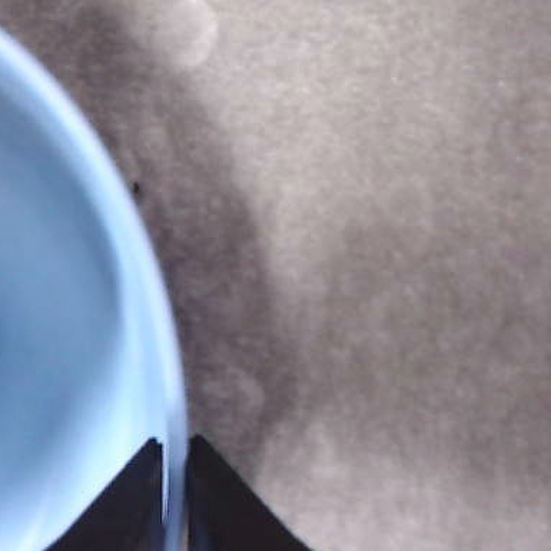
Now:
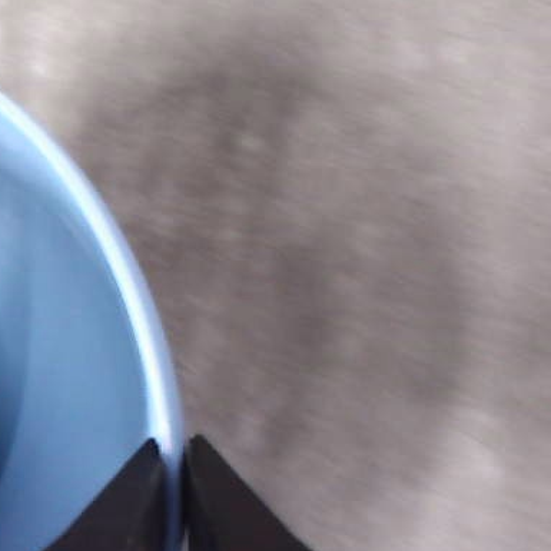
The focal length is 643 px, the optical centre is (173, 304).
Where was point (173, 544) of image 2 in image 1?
on the gripper
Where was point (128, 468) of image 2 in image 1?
on the gripper
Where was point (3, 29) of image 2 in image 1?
out of view
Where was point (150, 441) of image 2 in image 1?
on the gripper
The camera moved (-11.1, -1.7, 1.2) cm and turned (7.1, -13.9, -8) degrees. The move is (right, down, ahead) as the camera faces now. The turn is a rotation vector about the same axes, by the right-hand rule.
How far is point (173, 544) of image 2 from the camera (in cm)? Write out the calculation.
In image 1: it moves with the camera, so can't triangulate
Depth: about 11.2 cm
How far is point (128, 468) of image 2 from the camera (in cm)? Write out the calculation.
In image 1: it moves with the camera, so can't triangulate
Depth: about 10.7 cm
